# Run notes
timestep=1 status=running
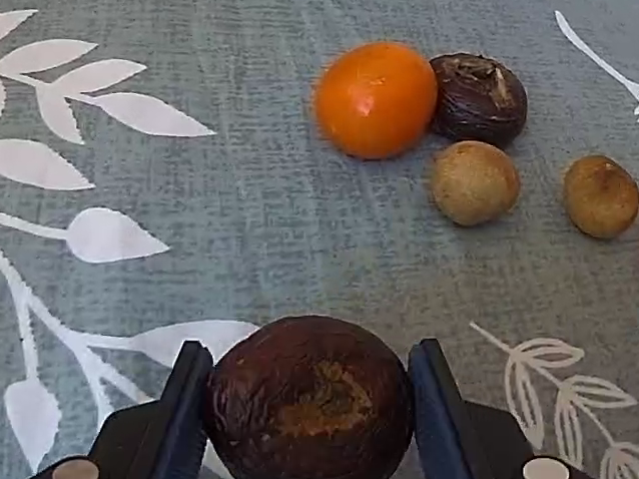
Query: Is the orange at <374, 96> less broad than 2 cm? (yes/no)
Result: no
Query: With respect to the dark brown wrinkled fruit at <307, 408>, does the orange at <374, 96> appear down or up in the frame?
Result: up
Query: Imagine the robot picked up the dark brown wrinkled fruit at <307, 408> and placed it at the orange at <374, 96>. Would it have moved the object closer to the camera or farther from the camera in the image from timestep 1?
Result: farther
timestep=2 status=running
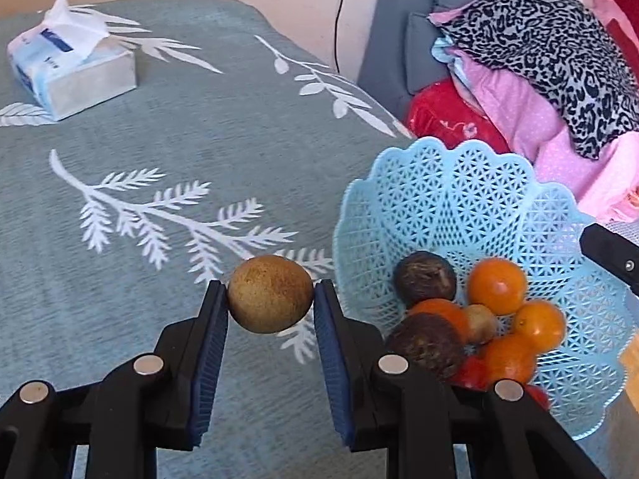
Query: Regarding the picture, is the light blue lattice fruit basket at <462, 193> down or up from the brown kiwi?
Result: up
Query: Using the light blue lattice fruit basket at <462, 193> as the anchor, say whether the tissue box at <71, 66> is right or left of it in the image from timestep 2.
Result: left
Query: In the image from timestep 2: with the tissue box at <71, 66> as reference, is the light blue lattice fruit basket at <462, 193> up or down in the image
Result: down
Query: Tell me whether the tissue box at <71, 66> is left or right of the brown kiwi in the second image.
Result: left
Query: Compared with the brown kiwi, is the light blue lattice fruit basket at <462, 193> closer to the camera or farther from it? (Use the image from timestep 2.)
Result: farther
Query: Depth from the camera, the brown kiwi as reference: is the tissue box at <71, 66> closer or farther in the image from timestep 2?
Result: farther
